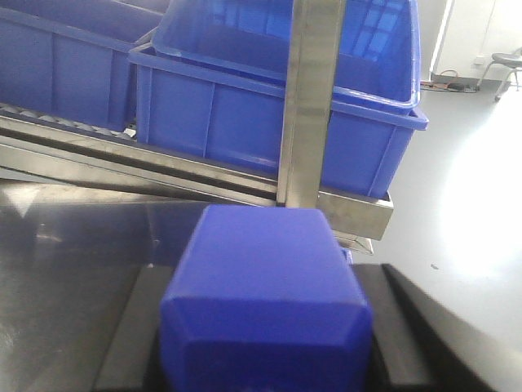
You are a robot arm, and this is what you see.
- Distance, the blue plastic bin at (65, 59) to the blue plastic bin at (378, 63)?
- 0.634 metres
